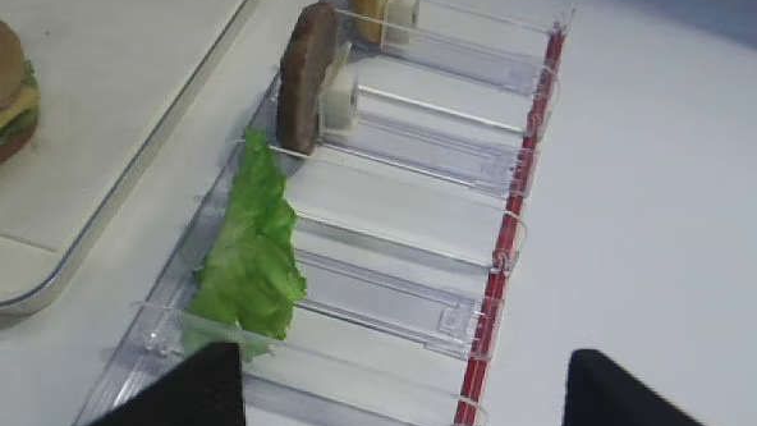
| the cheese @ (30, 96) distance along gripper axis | 27cm |
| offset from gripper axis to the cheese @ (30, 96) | left: 22cm, up: 2cm |
